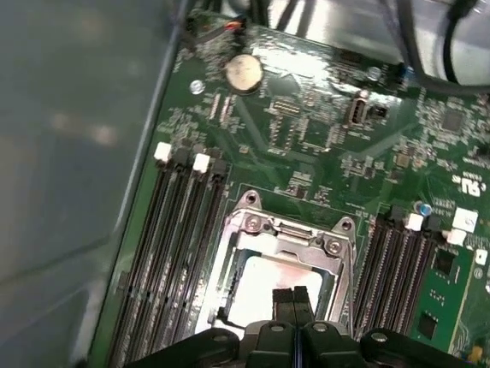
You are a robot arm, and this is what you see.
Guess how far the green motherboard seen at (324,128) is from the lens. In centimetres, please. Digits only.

19.3

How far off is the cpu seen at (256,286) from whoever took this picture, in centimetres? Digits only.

18.2

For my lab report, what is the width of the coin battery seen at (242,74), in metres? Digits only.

0.021

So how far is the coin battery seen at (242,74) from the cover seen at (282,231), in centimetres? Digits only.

8.9

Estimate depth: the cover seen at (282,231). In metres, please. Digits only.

0.185

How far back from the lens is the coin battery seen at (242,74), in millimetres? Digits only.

186

